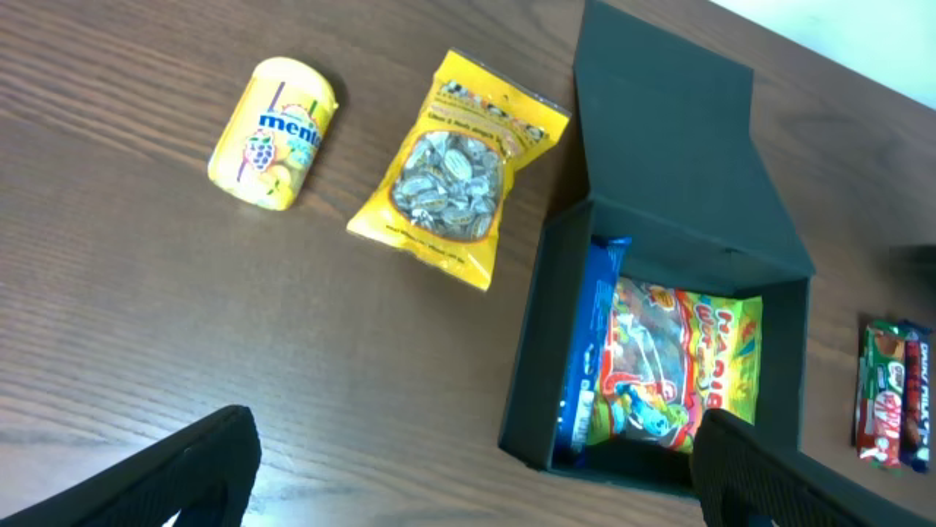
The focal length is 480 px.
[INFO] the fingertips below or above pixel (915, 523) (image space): Above.
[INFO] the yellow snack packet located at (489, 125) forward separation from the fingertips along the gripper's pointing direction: 300 mm.
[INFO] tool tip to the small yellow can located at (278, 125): 268 mm.
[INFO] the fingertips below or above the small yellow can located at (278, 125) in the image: Below.
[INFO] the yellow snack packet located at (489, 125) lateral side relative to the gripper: Right.
